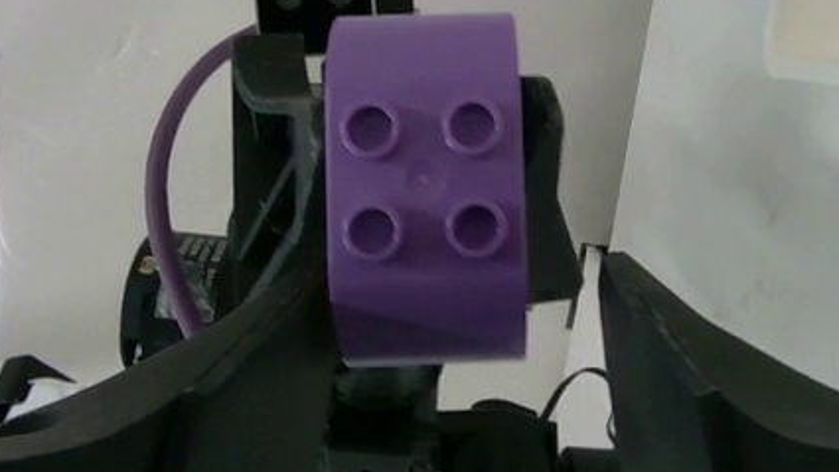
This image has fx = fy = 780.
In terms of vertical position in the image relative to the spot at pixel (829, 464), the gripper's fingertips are further up.
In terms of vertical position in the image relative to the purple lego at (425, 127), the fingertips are further down.
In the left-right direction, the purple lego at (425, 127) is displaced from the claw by 0.3 inches left.
